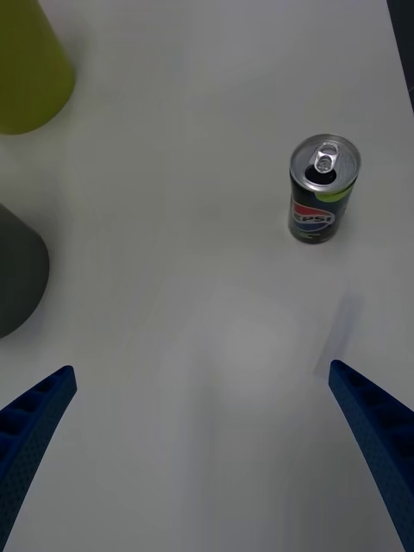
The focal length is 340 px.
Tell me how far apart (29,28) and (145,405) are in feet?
1.486

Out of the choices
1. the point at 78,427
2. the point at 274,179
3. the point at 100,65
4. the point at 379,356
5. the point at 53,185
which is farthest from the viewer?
the point at 100,65

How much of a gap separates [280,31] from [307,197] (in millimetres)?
312

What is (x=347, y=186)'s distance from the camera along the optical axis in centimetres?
24.9

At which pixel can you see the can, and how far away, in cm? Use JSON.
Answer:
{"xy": [323, 190], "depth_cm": 25.1}

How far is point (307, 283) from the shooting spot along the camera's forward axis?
0.334 meters

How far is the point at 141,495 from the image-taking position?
30.9cm

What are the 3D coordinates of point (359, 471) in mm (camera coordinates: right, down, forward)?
(127, 161, 279)

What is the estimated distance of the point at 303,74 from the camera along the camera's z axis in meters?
0.410

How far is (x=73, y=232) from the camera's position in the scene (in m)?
0.413

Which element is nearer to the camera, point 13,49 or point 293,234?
point 293,234

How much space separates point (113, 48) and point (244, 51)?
199 millimetres

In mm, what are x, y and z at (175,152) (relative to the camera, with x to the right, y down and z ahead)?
(-37, -154, 415)

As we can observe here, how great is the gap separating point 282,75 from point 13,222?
363mm

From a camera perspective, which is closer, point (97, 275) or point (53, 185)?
point (97, 275)

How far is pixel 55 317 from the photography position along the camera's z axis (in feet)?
1.258

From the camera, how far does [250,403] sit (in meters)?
0.312

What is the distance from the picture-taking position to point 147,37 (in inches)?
19.16
